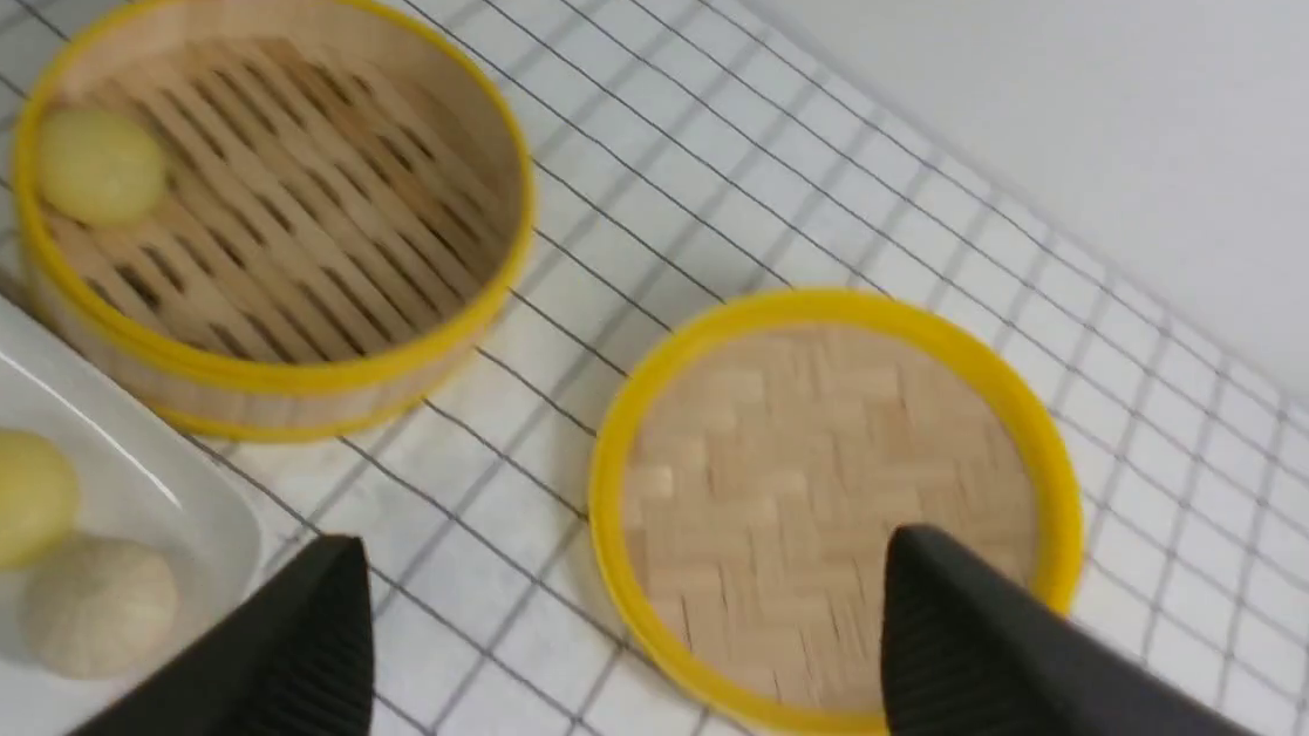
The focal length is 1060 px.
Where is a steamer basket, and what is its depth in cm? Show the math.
Position in the image: (280, 309)
Endpoints: (65, 48), (468, 352)
Size in the image = √((468 − 65)² + (352 − 48)²) = 505 px
Actual size ≈ 22.0 cm
Depth = focal length × actual size ÷ size in the image = 1060 × 22.0 ÷ 505 = 46.2 cm
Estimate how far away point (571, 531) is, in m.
0.493
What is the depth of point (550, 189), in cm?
59.5
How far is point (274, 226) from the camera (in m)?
0.497
